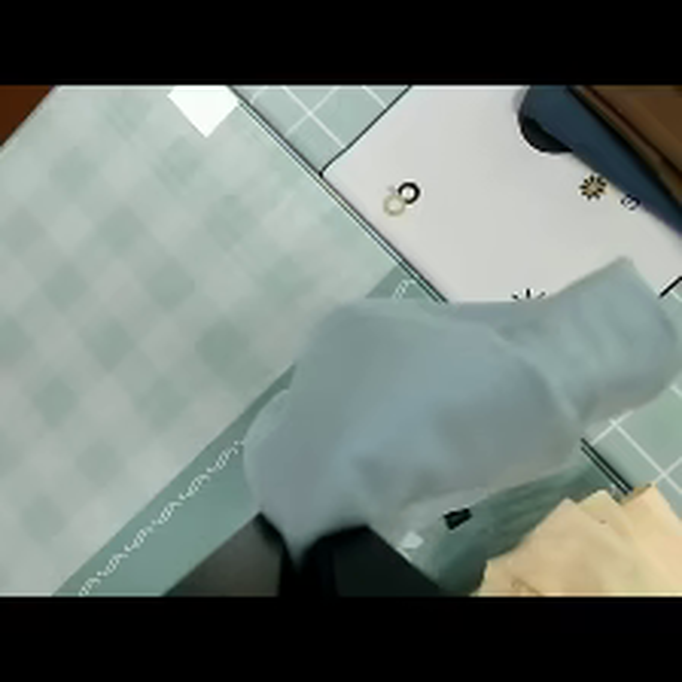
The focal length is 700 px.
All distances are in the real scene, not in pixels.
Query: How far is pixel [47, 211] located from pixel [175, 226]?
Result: approx 0.137 metres
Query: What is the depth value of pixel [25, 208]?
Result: 0.694 metres from the camera.
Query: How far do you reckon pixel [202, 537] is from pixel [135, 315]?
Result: About 0.214 metres, straight-line.
